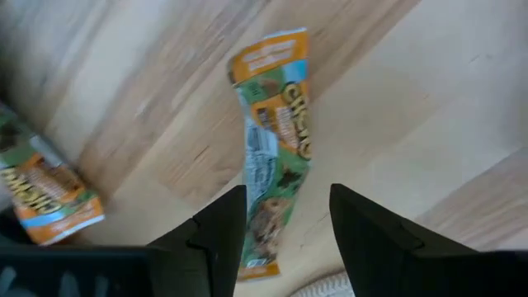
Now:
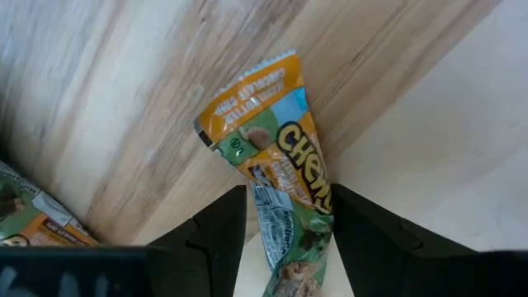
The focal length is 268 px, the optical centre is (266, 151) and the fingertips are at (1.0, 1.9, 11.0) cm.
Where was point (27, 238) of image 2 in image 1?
[26, 171]
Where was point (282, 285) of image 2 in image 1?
[259, 214]
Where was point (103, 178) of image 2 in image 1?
[99, 124]
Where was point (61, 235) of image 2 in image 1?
[54, 174]
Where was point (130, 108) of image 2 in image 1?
[130, 61]
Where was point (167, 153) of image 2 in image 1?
[157, 106]
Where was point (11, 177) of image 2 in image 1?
[11, 116]
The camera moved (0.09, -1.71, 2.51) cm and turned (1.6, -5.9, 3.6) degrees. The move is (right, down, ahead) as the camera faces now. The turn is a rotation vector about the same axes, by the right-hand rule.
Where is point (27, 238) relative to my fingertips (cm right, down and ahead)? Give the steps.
Match in image 1: (26, 171)
Lens distortion: small
With the camera's turn undone = (26, 171) rotated by (-1.6, 5.9, -3.6) degrees = (73, 190)
Parallax in y = 190 − 238 = -48 px
Pixels from centre = 190 − 151 = 39 px
Depth = (focal length × move down − pixels from centre × move ahead) ÷ parallax = (268 × (-1.71) − 39 × 2.51) ÷ (-48) = (-458.28 − 97.89) ÷ (-48) = -556.17 ÷ (-48) = 11.6 cm
Right of the camera ≈ -10.5 cm
Down from the camera ≈ 3.9 cm
From the fingertips = (right, down, depth) − fingertips = (-10.5, 3.9, 11.6) − (1.0, 1.9, 11.0) = (-11.5, 2.0, 0.6) cm
If I closed now, would that point be between the fingertips? no
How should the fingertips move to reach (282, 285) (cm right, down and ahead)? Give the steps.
Match in image 1: (259, 214)
Lens distortion: small
With the camera's turn undone = (259, 214) rotated by (-1.6, 5.9, -3.6) degrees = (291, 222)
Parallax in y = 222 − 285 = -63 px
Pixels from centre = 222 − 151 = 71 px
Depth = (focal length × move down − pixels from centre × move ahead) ÷ parallax = (268 × (-1.71) − 71 × 2.51) ÷ (-63) = (-458.28 − 178.21) ÷ (-63) = -636.49 ÷ (-63) = 10.1 cm
Right of the camera = (x − centre x) × depth ÷ focal length = (282 − 266) × 10.1 ÷ 268 = 0.6 cm
Down from the camera = (y − centre y) × depth ÷ focal length = (285 − 151) × 10.1 ÷ 268 = 5.0 cm
From the fingertips = (right, down, depth) − fingertips = (0.6, 5.0, 10.1) − (1.0, 1.9, 11.0) = (-0.4, 3.1, -0.9) cm
If I closed now, would that point be between the fingertips? no
